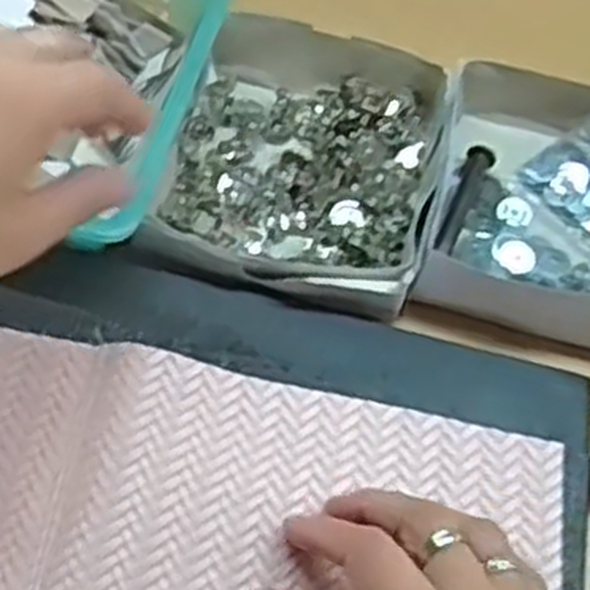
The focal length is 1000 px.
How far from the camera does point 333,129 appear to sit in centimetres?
53.1

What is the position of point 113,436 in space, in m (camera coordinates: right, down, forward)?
(-0.073, 0.057, 0.396)

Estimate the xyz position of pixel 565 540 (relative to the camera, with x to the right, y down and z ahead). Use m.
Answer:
(0.106, 0.097, 0.410)

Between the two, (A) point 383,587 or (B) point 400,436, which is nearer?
(A) point 383,587

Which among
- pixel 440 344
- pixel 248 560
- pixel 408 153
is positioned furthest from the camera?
pixel 408 153

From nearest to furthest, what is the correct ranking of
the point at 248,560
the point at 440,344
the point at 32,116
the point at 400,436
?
1. the point at 32,116
2. the point at 248,560
3. the point at 400,436
4. the point at 440,344

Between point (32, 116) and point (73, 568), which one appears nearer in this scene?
point (32, 116)

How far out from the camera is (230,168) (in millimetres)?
508

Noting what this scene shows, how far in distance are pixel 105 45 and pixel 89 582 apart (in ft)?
0.880

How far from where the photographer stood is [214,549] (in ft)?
1.258

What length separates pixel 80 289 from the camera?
0.438m

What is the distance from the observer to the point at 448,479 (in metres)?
0.415

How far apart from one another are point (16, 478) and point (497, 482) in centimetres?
19.4

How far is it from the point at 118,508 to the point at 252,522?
53 mm

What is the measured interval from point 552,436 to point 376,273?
0.100 metres

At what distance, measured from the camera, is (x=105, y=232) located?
41.6 centimetres

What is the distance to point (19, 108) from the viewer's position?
29.7 cm

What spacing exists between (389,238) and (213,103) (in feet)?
0.392

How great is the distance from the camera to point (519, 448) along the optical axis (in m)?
0.429

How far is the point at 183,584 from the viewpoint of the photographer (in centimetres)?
37.4

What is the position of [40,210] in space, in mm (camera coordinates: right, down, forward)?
(-84, -28, 326)

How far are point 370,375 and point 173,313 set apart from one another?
0.297 feet

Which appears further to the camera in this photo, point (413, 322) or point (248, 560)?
point (413, 322)
